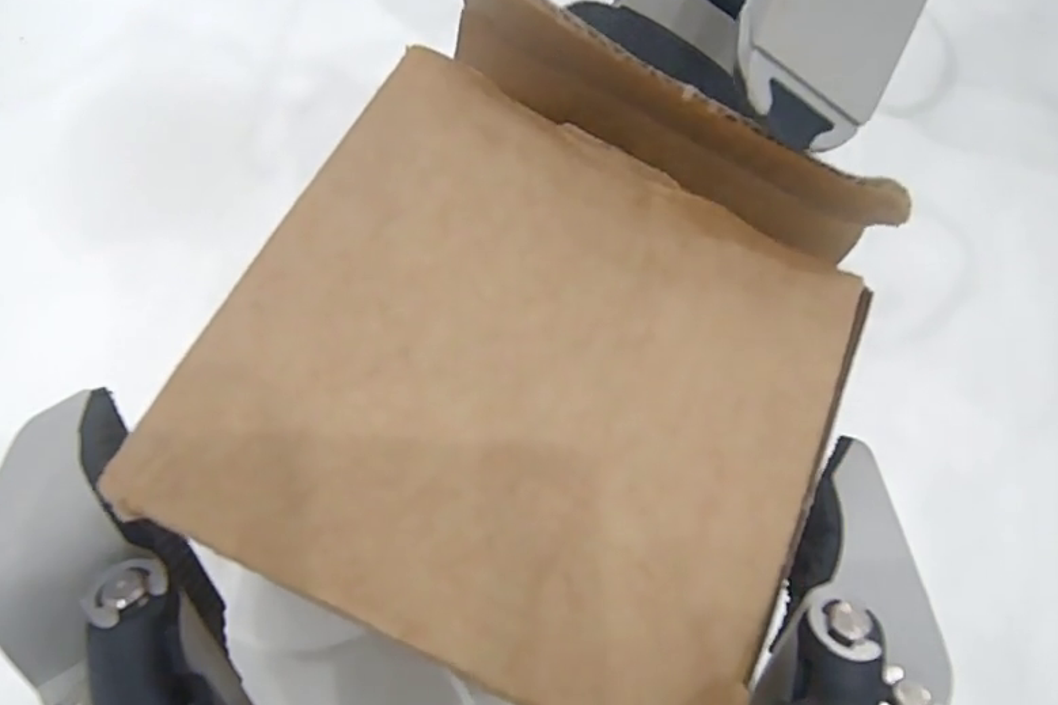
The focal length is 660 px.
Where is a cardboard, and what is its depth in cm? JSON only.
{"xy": [516, 395], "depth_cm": 8.1}
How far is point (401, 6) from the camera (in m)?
0.206
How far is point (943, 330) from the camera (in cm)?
20.2
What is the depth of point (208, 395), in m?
0.078
